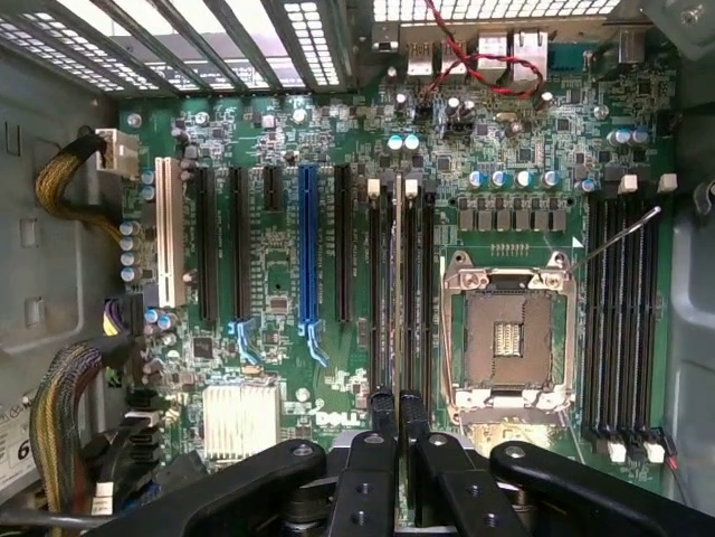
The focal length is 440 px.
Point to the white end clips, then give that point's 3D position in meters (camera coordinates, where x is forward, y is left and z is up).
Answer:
(374, 188), at (0.237, -0.010, 0.046)

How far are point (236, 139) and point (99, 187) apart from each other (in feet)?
0.278

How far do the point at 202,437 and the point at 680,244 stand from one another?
0.302m

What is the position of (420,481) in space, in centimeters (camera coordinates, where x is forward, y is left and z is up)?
(10.4, -1.5, -4.9)

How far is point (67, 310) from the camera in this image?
0.232 m

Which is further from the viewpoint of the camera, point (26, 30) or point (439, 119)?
point (439, 119)

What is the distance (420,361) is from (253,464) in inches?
6.87

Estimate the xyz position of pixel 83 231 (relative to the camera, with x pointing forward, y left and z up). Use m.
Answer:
(0.242, 0.152, 0.024)

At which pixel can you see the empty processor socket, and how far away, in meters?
(508, 336), 0.254 meters

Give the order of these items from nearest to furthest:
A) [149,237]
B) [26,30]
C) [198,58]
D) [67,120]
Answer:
1. [26,30]
2. [198,58]
3. [67,120]
4. [149,237]

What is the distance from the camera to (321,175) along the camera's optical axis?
25.7 centimetres

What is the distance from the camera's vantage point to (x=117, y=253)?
0.886 ft

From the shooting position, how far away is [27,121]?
20.6 cm

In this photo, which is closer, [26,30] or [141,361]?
[26,30]

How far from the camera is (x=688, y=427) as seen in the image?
0.767ft

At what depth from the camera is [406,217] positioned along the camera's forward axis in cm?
25.2

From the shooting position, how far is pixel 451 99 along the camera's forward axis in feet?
0.780

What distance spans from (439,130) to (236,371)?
18.7 cm

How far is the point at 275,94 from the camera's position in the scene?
0.256m

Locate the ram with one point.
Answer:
(398, 280)
